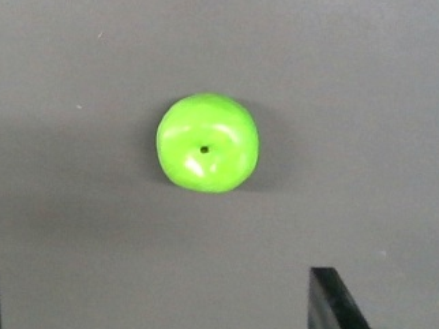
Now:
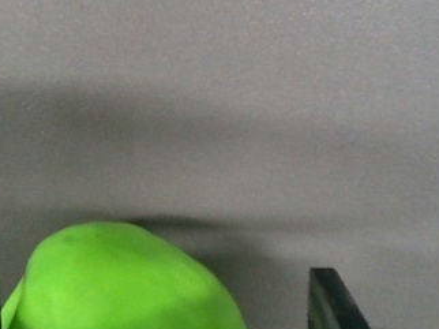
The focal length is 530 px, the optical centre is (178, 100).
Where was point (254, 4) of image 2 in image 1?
[248, 33]
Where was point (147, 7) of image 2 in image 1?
[205, 34]
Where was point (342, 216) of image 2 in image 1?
[286, 121]
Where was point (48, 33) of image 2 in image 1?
[166, 45]
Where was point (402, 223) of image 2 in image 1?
[312, 124]
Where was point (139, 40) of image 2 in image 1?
[202, 47]
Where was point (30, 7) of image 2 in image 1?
[159, 34]
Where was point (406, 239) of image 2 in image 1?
[314, 131]
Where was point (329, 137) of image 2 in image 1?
[279, 87]
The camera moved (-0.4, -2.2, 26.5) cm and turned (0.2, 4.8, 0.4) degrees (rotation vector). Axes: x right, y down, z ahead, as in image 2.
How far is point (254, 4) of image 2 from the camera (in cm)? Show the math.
Match in image 1: (248, 33)
Lens distortion: small
With the camera's turn undone = (248, 33) rotated by (-0.2, -4.8, -0.4) degrees = (203, 35)
Disparity in x = 203 − 254 = -51 px
Pixels from centre = 203 − 178 = 25 px
Depth = (focal length × move right − pixels from centre × move ahead) / disparity = (530 × (-0.4) − 25 × 26.5) / (-51) = (-212 − 662.5) / (-51) = -874.5 / (-51) = 17.1 cm
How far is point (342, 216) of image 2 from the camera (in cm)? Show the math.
Match in image 1: (286, 121)
Lens distortion: small
With the camera's turn undone = (286, 121) rotated by (-0.2, -4.8, -0.4) degrees = (241, 122)
Disparity in x = 241 − 342 = -101 px
Pixels from centre = 241 − 178 = 63 px
Depth = (focal length × move right − pixels from centre × move ahead) / disparity = (530 × (-0.4) − 63 × 26.5) / (-101) = (-212 − 1669.5) / (-101) = -1881.5 / (-101) = 18.6 cm
